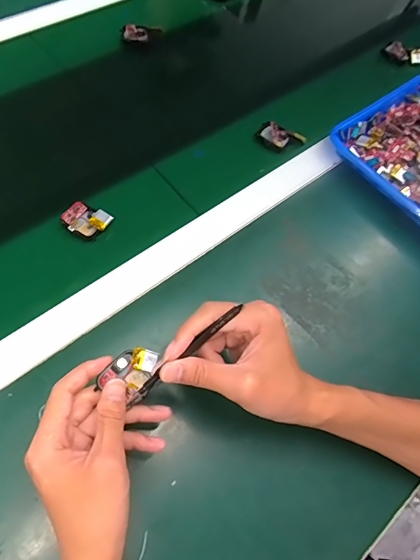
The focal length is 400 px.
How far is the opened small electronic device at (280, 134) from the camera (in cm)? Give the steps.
Endpoints: (262, 124), (303, 144)
Physical size ≈ 6.2 cm
Size in the image = √((303 − 262)² + (144 − 124)²) = 46 px
Depth = focal length × physical size / size in the image = 400 × 6.2 / 46 = 53.9 cm
